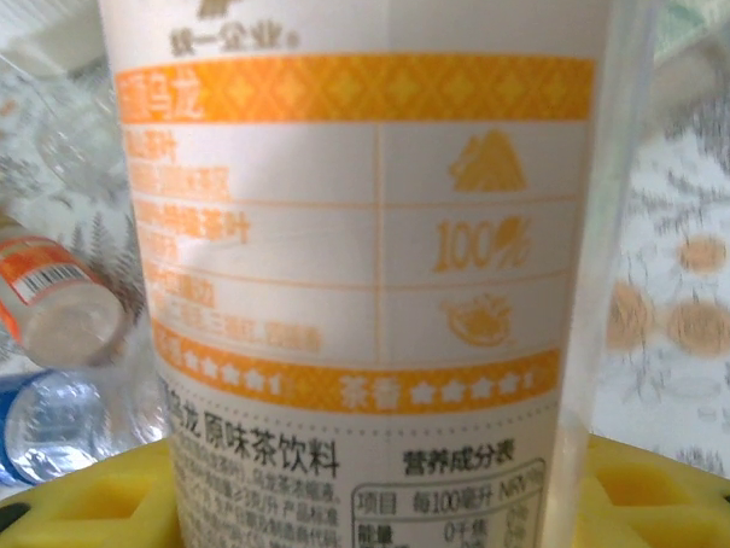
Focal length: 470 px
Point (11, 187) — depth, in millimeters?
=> 427mm
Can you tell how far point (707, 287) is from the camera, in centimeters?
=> 22.8cm
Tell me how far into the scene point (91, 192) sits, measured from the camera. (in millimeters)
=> 391mm
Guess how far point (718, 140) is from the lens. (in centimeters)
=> 25.2cm
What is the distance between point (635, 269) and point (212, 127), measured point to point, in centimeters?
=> 25.0cm
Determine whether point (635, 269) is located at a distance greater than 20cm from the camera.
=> yes
